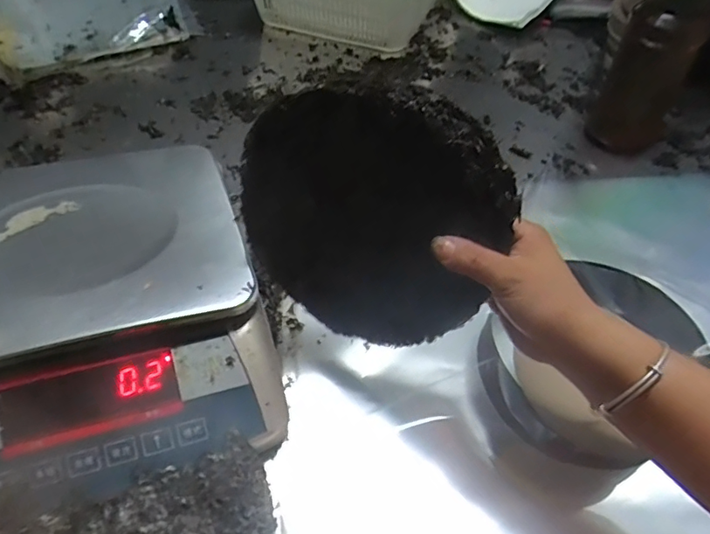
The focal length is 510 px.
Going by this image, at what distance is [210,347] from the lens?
440 mm

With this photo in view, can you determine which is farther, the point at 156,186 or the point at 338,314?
the point at 156,186

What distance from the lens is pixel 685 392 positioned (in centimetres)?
30.6

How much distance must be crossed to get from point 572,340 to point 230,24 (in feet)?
2.804

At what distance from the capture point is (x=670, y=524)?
43.4cm

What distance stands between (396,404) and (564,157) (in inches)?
17.49

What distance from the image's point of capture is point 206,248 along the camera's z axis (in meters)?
0.467

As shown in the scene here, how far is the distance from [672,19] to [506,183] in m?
0.476

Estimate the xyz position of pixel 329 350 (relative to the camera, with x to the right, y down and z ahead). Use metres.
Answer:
(-0.025, 0.083, 0.510)

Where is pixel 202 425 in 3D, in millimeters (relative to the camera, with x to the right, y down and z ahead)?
(-126, 131, 424)

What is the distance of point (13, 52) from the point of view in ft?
2.632

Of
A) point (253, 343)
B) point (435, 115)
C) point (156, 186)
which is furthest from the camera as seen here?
point (156, 186)

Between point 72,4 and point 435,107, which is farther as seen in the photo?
point 72,4

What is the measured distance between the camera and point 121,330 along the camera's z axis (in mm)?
430

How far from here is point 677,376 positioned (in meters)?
0.308

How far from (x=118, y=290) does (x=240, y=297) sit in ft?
0.353

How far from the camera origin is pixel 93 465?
15.88 inches

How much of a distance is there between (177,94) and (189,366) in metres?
0.521

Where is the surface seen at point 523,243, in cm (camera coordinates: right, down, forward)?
(11.4, -1.6, 34.7)

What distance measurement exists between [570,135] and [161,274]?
602 millimetres

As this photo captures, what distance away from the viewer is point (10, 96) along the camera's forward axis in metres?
0.785

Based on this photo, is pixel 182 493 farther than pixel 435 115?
Yes

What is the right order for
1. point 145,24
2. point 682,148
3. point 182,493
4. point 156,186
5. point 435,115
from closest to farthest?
point 435,115
point 182,493
point 156,186
point 682,148
point 145,24
